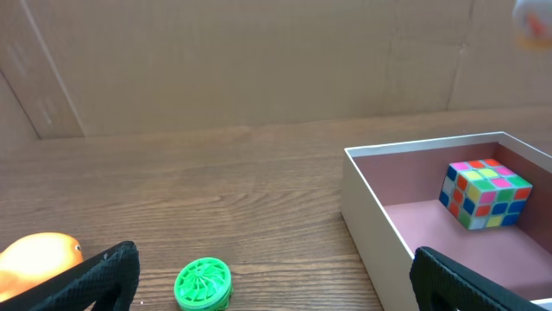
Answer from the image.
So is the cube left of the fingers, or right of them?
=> right
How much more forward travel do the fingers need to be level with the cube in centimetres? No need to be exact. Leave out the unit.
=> 17
